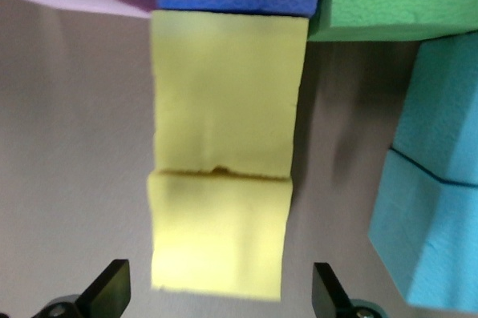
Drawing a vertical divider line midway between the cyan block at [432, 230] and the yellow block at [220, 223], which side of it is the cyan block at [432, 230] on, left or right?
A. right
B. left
A
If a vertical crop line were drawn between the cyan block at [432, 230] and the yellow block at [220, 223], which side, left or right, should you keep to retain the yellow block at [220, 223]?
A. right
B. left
B
